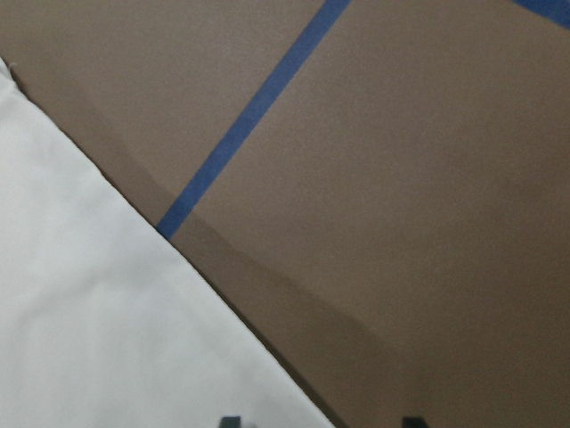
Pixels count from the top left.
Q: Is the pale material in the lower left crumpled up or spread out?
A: Spread out
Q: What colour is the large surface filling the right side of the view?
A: Brown
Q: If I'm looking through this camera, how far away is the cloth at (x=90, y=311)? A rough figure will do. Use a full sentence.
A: The camera is separated from the cloth at (x=90, y=311) by 19 cm.
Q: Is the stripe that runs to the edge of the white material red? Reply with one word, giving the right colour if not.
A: Blue
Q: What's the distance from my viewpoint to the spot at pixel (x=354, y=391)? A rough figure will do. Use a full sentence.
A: The camera sees the spot at pixel (x=354, y=391) at a depth of 16 cm.
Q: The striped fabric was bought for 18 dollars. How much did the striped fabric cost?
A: 18 dollars
